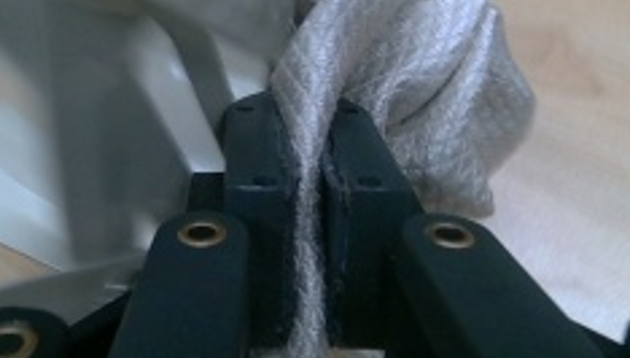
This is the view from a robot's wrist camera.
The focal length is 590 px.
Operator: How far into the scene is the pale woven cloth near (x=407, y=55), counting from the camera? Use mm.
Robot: 111 mm
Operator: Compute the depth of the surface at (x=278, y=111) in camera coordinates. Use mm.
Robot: 100 mm
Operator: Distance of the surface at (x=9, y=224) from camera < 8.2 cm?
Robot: Nope
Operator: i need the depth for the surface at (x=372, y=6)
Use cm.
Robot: 10.4 cm
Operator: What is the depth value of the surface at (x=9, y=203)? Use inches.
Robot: 7.6 in
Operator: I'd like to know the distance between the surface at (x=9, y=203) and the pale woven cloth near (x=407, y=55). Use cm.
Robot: 15.0 cm
